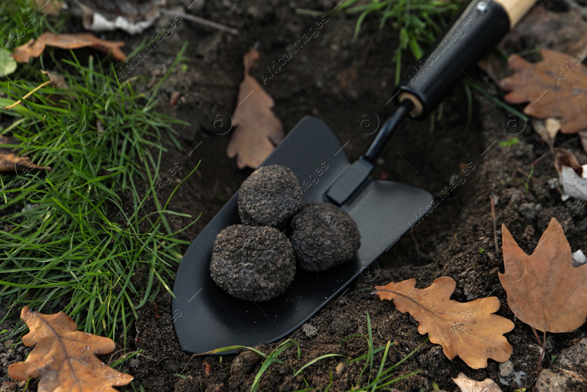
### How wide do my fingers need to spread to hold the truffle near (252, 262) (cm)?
Roughly 3.9 cm

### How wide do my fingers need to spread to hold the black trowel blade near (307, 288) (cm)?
Roughly 7.2 cm

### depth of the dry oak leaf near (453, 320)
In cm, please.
Roughly 20.7 cm

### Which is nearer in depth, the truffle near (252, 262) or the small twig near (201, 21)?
The truffle

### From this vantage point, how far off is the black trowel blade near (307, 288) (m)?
Roughly 0.234 m

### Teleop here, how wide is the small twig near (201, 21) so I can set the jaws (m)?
Roughly 0.004 m

